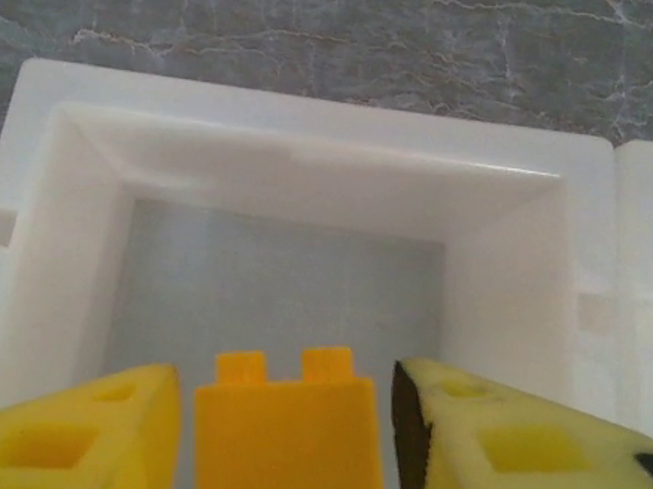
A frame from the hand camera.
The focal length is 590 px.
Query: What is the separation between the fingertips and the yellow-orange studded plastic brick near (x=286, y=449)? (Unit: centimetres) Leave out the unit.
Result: 1.0
